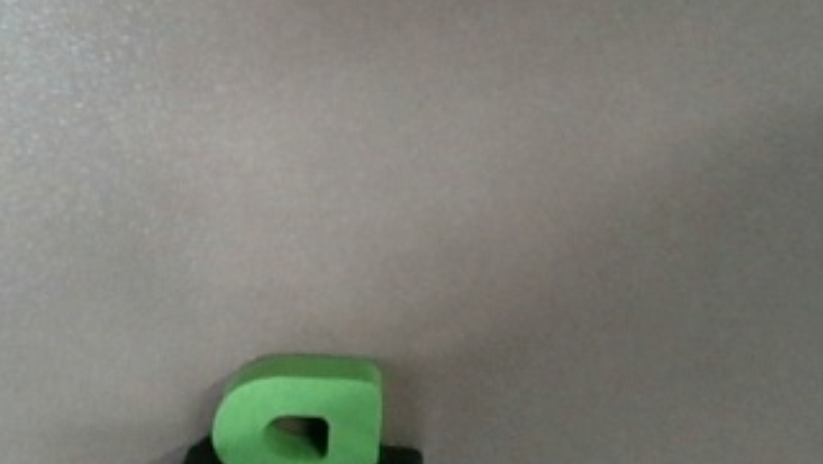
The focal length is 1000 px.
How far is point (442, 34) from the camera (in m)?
0.144
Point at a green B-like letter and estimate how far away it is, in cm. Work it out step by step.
Location: (296, 424)
Edge pixels: (221, 458), (378, 458)
Apparent size = 378 - 221 = 157 px
Actual size ~ 2.4 cm
Depth = focal length * actual size / apparent size = 1000 * 2.4 / 157 = 15.3 cm
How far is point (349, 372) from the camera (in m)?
0.150
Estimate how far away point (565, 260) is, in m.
0.150
